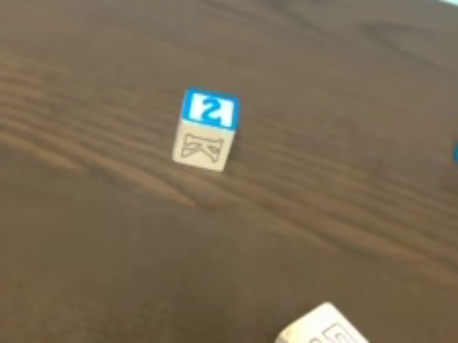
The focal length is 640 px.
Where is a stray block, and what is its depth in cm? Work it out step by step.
Pixel: (209, 110)
Endpoints: (197, 167), (214, 95)
Size in pixels = √((214 − 197)² + (167 − 95)²) = 74 px
Actual size ≈ 4.0 cm
Depth = focal length × actual size / size in pixels = 640 × 4.0 / 74 = 34.6 cm
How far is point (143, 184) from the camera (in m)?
0.331
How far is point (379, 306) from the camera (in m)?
0.301
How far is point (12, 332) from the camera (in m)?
0.253
